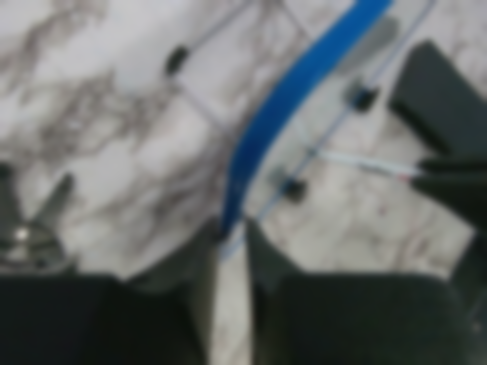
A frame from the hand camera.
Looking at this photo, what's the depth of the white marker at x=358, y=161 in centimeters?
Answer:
22.6
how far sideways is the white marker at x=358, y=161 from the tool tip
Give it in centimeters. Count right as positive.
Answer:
+9.2
